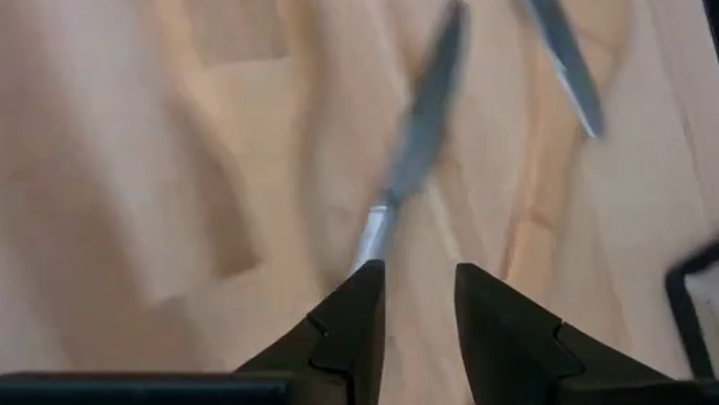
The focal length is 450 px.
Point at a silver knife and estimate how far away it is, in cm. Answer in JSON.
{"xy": [421, 134], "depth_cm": 20.9}
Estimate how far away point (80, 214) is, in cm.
16.0
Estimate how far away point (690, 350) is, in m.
0.262
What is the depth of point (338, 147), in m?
0.197
